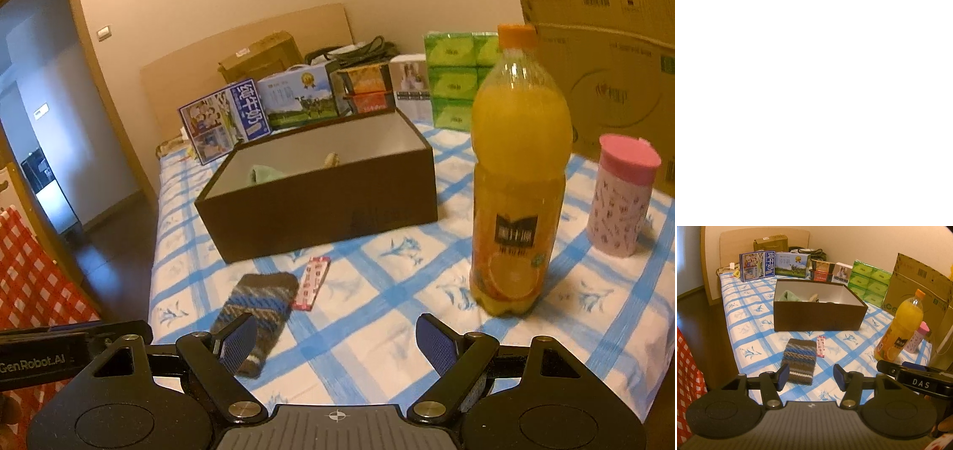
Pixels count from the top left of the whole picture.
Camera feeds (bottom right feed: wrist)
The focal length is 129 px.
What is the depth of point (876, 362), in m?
0.40
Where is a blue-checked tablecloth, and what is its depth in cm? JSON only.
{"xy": [749, 322], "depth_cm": 45.7}
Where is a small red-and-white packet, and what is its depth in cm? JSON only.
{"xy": [821, 347], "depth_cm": 41.2}
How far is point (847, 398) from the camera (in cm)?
6.2
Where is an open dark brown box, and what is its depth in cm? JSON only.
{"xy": [815, 317], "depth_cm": 43.1}
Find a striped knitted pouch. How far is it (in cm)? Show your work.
Location: (799, 360)
Endpoints: (782, 358), (815, 364)
Size in the image = sqrt((815 - 782)^2 + (364 - 358)^2) = 34 px
Physical size: about 9.2 cm
Depth = focal length * physical size / size in the image = 129 * 9.2 / 34 = 34.9 cm
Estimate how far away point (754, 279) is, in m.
0.85
